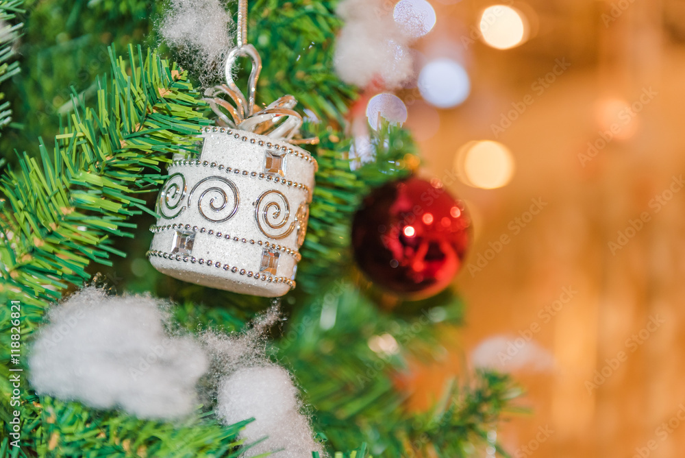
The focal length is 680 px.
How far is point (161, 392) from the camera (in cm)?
21.7
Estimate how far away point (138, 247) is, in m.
0.27
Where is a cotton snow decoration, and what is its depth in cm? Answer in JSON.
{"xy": [116, 356], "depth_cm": 22.0}
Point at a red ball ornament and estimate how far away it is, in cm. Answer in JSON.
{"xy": [411, 237], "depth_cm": 29.2}
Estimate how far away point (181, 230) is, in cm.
22.5
